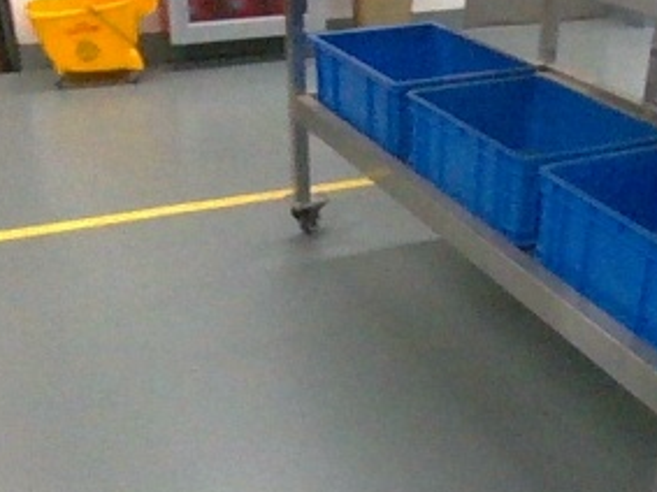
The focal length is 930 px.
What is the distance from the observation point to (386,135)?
2.02m

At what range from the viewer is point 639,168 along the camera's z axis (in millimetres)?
1614

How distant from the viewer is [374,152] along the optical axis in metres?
2.04

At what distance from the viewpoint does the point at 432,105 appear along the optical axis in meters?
1.96

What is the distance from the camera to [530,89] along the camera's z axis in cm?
202.5

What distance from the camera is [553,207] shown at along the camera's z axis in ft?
4.88

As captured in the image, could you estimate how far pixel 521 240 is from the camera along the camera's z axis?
5.263 feet
